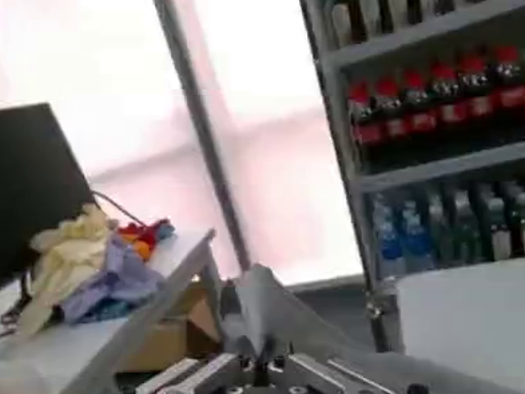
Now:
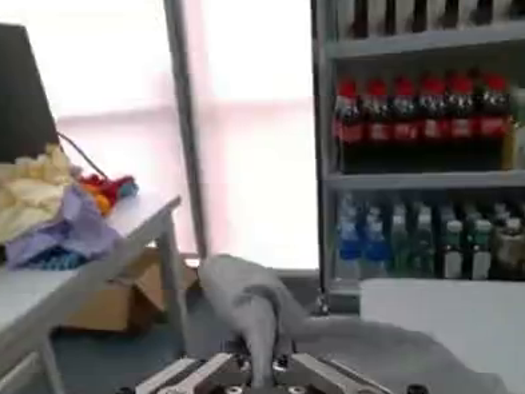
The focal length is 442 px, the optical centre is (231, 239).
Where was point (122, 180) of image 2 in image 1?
[158, 224]
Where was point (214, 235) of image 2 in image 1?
[256, 258]
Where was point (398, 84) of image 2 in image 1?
[408, 77]
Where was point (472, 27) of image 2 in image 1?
[470, 5]
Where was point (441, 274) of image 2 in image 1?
[491, 256]
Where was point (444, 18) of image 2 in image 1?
[439, 3]
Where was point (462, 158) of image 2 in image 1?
[488, 135]
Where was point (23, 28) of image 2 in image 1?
[48, 105]
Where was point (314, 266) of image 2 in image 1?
[359, 271]
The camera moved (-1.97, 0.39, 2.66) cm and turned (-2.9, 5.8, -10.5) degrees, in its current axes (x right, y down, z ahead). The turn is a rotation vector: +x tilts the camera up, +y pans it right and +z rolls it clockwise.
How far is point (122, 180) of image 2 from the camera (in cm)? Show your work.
Match in image 1: (158, 224)
Lens distortion: small
Without the rotation = (158, 224) rotated by (2.9, -5.8, 10.5) degrees = (117, 184)
Parallax in x = 117 − 122 = -5 px, too small to triangulate
Depth by eye ≈ 109.2 cm
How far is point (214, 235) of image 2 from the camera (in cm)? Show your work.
Match in image 1: (256, 258)
Lens distortion: small
Without the rotation = (256, 258) rotated by (2.9, -5.8, 10.5) degrees = (210, 236)
Parallax in x = 210 − 214 = -4 px, too small to triangulate
Depth by eye ≈ 218.5 cm
